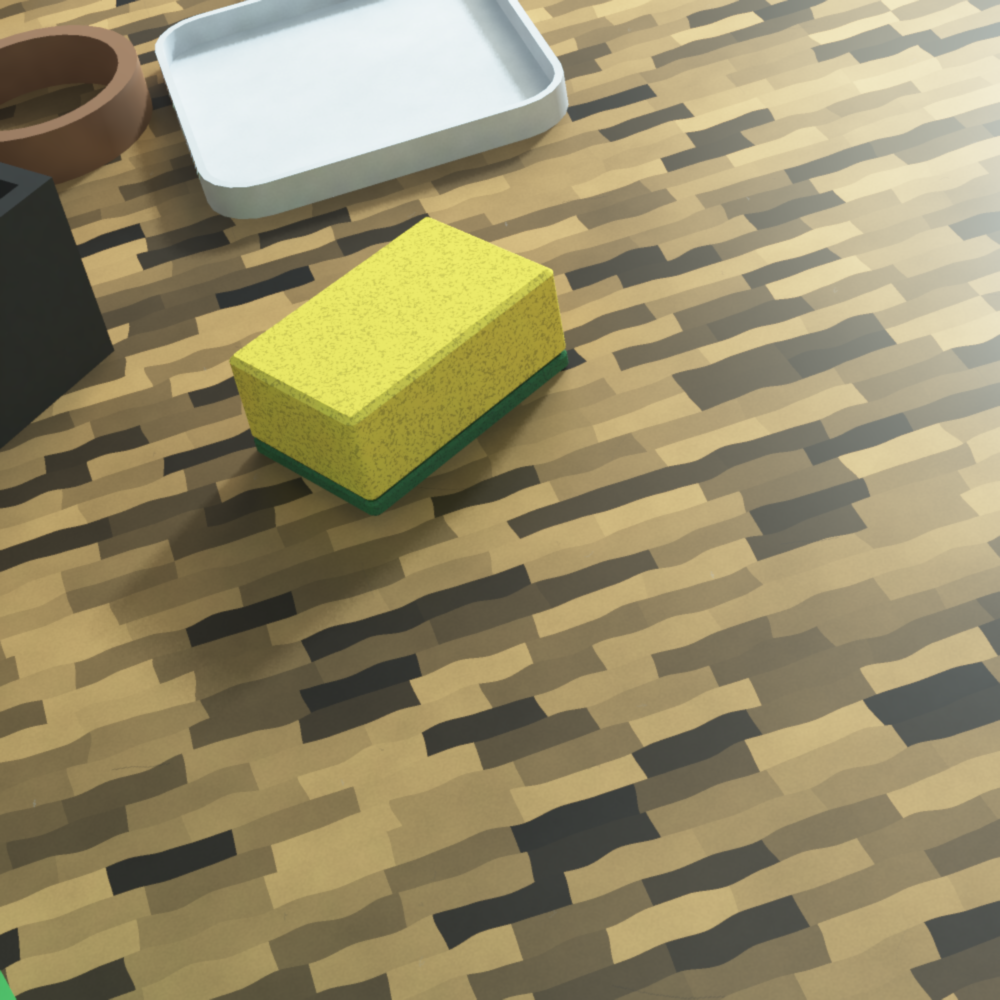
Operator: Can you tell me whether the sponge near (401,363) or the tray near (350,93) is closer to the camera?
Robot: the sponge
Operator: What's the depth to the spot at (387,426)?
Robot: 630 mm
Operator: Which is closer to where the photo was taken from, the spot at (392,823) or the spot at (494,250)?
Robot: the spot at (392,823)
Operator: Give me the range from the camera to the spot at (308,377).
Robot: 637 mm
